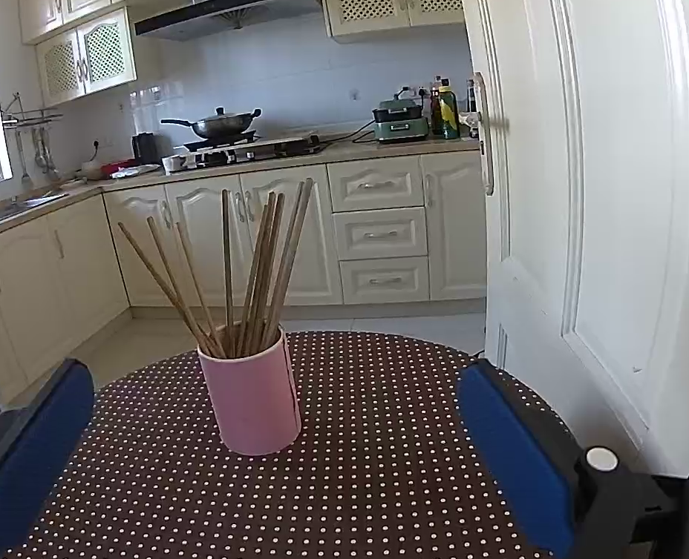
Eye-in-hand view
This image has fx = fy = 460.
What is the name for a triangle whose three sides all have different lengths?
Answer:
Scalene triangle
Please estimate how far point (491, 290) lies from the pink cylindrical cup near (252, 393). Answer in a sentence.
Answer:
As the crow flies, point (491, 290) to the pink cylindrical cup near (252, 393) is 0.77m.
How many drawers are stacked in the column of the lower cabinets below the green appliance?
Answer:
Three drawers
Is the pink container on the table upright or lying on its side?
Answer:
Upright
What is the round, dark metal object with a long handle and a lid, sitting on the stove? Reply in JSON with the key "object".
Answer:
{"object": "wok"}
